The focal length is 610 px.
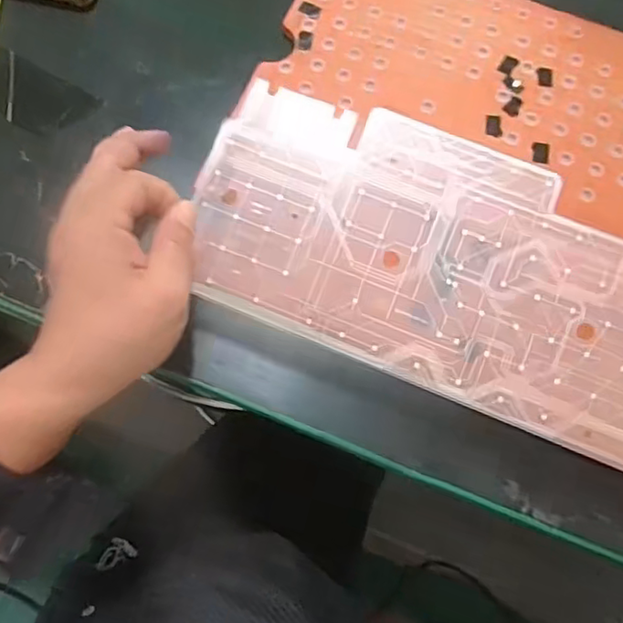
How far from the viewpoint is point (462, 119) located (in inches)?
15.43

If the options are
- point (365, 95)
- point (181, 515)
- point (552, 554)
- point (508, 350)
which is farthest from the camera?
point (552, 554)

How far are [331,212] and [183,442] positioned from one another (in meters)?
0.303

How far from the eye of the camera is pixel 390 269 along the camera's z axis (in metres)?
0.329

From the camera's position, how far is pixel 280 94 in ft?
1.093

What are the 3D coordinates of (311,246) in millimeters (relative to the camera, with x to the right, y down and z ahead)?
(-1, -36, 329)

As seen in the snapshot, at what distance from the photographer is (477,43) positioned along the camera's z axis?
0.410 meters

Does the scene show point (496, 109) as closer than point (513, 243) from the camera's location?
No

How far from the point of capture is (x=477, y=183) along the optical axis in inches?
13.02

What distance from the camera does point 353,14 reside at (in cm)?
41.0

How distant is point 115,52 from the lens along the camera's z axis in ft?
1.318

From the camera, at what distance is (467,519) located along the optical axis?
44.83 inches

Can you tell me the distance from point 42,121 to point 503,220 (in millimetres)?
293

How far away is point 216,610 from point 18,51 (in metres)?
0.396

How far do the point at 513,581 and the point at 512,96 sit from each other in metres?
0.938

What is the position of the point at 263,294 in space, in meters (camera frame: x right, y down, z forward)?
(-0.026, -0.010, 0.327)

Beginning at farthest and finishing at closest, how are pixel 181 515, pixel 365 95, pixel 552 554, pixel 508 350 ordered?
pixel 552 554 → pixel 181 515 → pixel 365 95 → pixel 508 350

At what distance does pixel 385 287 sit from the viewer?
329mm

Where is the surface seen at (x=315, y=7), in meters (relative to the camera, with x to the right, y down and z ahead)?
(0.002, -0.209, 0.411)

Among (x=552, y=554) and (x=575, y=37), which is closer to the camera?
(x=575, y=37)

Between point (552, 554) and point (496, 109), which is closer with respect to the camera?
point (496, 109)

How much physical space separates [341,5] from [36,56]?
0.211 metres

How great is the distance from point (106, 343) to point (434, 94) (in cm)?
26.1
